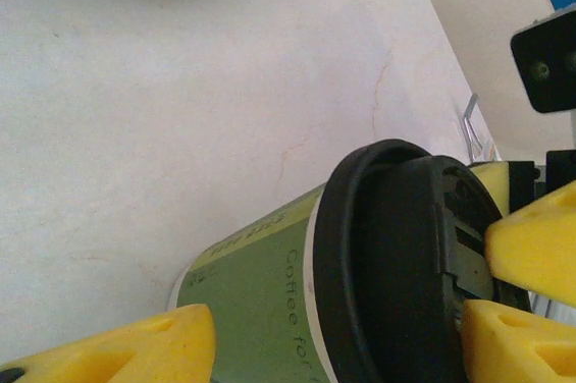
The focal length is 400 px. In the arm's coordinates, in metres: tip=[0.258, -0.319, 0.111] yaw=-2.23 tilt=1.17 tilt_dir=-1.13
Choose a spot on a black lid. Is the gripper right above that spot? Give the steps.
Black lid: at (408, 267)
Going straight down, the gripper lands at: (333, 324)
Offset right in the image ≈ 0.005 m
Offset up in the image ≈ 0.011 m
Image right, in the arm's axes = (cos(yaw), sin(yaw)) = (cos(-2.23), sin(-2.23)) = (-0.612, -0.790)
Image up, in the arm's axes = (-sin(yaw), cos(yaw)) = (0.790, -0.612)
Move = offset right × image right + offset up × image up = 0.005 × (-0.612, -0.790) + 0.011 × (0.790, -0.612) = (0.006, -0.011) m
Goal = tip + move = (0.258, -0.319) + (0.006, -0.011) = (0.264, -0.330) m
Distance to move = √(0.006² + (-0.011)²) = 0.013 m
Lined up (within 0.02 m)? 0.013 < 0.02, so yes
